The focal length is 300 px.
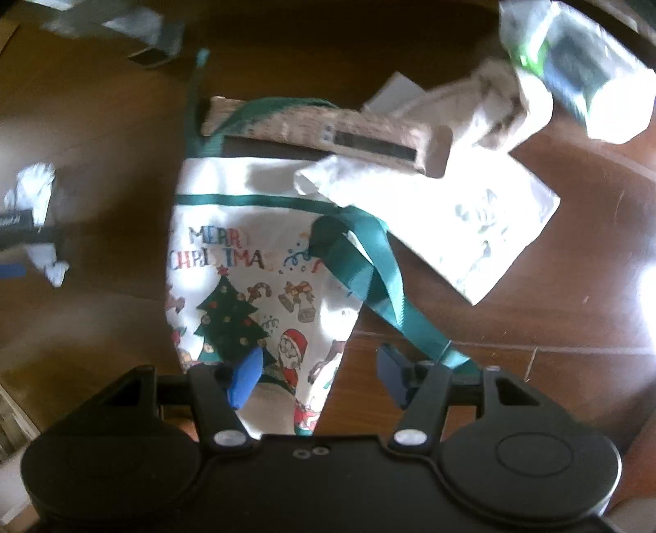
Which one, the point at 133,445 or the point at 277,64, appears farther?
the point at 277,64

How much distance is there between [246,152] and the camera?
16.9cm

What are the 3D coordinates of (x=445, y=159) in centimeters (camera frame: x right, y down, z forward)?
(6.1, -5.9, 13.4)

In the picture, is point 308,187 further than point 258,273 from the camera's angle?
No

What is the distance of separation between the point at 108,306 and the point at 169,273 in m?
0.13

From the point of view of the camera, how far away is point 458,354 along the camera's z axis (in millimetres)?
163

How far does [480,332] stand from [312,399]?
0.11 m

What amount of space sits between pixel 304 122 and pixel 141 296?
19.0 centimetres

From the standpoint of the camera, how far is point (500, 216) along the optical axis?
0.15m

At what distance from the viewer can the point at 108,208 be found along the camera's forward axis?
0.708 ft

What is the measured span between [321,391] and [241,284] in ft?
0.27

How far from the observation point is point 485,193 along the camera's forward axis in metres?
0.15

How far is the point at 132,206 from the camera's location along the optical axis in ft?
0.69

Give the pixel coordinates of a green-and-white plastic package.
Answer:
(574, 69)

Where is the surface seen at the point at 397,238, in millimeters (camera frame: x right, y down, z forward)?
(41, -23, 163)

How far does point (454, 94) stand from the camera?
13.0 centimetres

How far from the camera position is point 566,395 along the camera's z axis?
0.17 metres

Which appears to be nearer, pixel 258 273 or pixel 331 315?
pixel 331 315

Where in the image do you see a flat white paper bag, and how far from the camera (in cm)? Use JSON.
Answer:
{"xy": [471, 221], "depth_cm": 15.3}

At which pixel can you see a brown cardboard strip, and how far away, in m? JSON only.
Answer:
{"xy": [328, 127], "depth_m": 0.149}
